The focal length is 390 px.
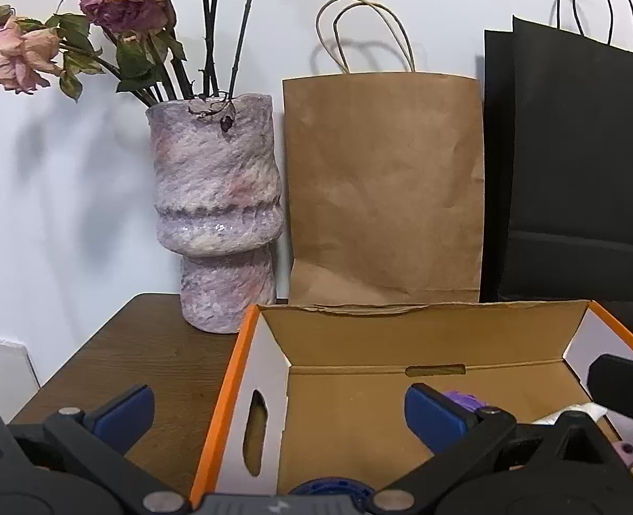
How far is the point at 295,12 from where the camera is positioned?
1.272 ft

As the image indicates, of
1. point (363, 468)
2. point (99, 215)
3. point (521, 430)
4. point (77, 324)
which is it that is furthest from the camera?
point (77, 324)

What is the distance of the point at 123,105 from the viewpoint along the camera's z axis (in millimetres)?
446

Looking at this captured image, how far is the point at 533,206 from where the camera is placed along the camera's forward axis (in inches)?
12.79

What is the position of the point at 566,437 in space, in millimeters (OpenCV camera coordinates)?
(64, 43, 76)

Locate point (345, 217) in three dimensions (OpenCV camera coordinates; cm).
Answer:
(3.0, -4.1, 40.2)

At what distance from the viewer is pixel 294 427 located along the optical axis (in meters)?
0.278

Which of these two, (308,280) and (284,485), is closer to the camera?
(284,485)

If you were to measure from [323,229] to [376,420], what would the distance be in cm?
20.7

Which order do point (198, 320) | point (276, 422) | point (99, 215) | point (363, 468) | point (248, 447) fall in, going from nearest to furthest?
point (248, 447), point (363, 468), point (276, 422), point (198, 320), point (99, 215)

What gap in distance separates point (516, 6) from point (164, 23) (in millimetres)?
382

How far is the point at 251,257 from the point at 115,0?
0.902ft

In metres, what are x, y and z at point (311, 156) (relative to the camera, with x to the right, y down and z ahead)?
(-0.004, -0.105, 0.402)

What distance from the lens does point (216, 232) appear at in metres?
0.353

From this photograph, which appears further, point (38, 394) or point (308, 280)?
point (308, 280)

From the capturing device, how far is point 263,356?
0.288 meters

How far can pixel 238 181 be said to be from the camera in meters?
0.347

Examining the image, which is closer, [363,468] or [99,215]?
[363,468]

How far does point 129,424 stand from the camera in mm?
104

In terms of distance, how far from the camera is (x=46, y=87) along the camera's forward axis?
17.43 inches

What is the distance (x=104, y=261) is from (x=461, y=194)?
0.493 meters

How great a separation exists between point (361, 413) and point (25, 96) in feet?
2.067

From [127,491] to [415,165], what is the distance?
367mm
